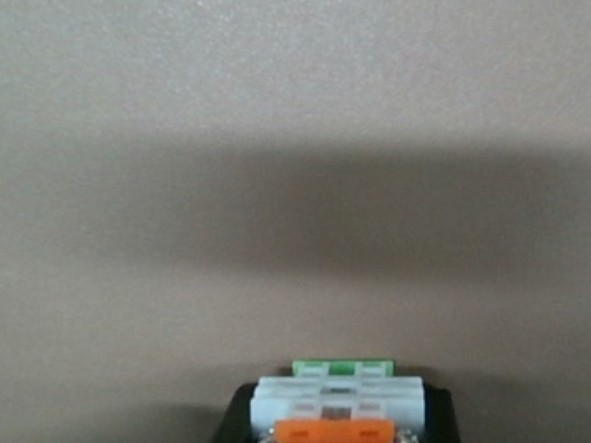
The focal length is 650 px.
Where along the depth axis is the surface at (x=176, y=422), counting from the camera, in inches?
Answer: The camera is 6.7 inches from the surface at (x=176, y=422).
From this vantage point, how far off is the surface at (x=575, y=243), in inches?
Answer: Maybe 5.9 inches.
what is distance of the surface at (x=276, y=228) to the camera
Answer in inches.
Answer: Somewhere near 6.1 inches.
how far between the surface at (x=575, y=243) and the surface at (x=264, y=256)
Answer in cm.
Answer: roughly 7.5 centimeters
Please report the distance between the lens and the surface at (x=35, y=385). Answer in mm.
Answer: I'd estimate 172 millimeters.
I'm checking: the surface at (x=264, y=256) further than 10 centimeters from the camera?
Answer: Yes
